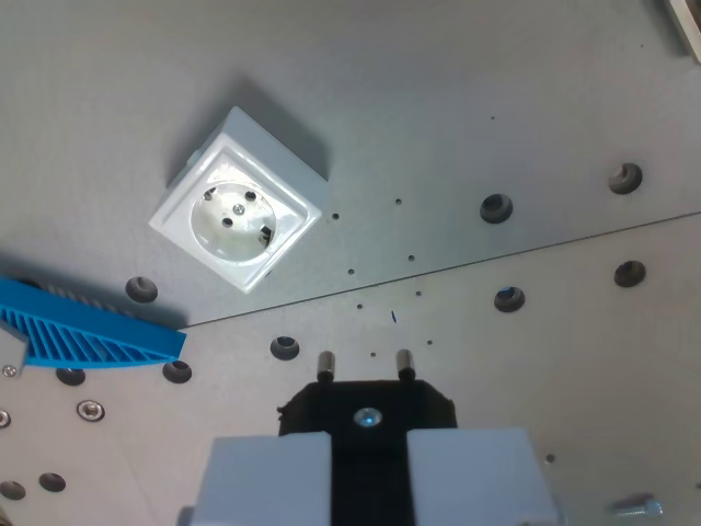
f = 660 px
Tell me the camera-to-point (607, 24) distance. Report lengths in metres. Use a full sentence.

Along the camera's viewing axis, point (607, 24) is 0.334 metres out.

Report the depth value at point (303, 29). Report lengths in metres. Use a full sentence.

Point (303, 29) is at a depth of 0.329 metres.

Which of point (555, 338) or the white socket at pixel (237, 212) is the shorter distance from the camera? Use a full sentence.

Depth-wise, of point (555, 338) and the white socket at pixel (237, 212), the nearer is the white socket at pixel (237, 212).

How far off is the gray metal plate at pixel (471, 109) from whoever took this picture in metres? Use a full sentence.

The depth of the gray metal plate at pixel (471, 109) is 0.350 metres.

